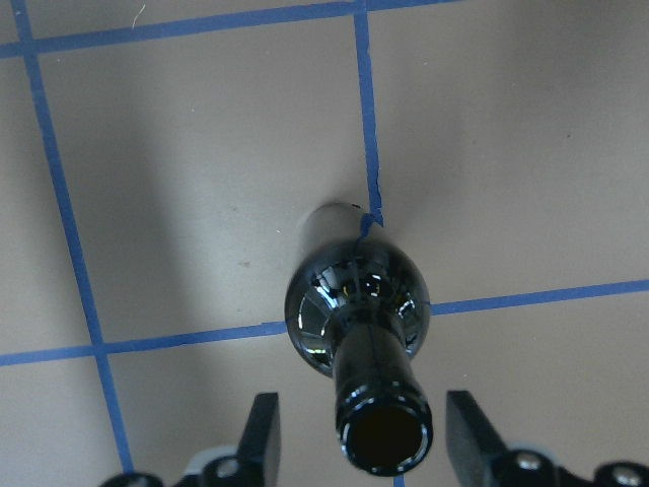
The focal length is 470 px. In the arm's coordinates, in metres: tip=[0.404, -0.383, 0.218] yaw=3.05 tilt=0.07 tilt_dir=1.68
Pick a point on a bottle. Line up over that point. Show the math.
Bottle: at (357, 309)
Spot straight below the gripper: (361, 413)
Gap right in the image ≈ 0.002 m
Gap up in the image ≈ 0.021 m
Image right, in the arm's axes = (cos(yaw), sin(yaw)) = (cos(3.05), sin(3.05)) = (-0.996, 0.091)
Image up, in the arm's axes = (-sin(yaw), cos(yaw)) = (-0.091, -0.996)
Move = gap right × image right + gap up × image up = 0.002 × (-0.996, 0.091) + 0.021 × (-0.091, -0.996) = (-0.004, -0.021) m
New position = tip + move = (0.404, -0.383) + (-0.004, -0.021) = (0.400, -0.404) m
Length of the move = √((-0.004)² + (-0.021)²) = 0.021 m
Lined up before the move (within 0.02 m)? 0.021 ≥ 0.02, so no
